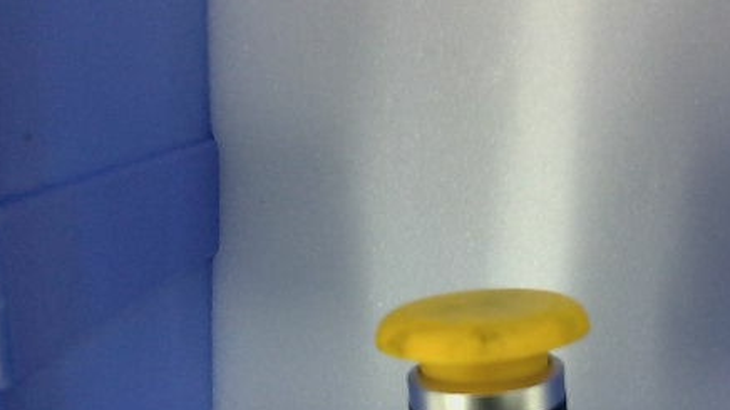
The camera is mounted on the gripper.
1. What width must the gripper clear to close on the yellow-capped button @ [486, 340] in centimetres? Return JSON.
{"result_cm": 3.7}
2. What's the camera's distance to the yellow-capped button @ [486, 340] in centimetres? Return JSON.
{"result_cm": 14.2}
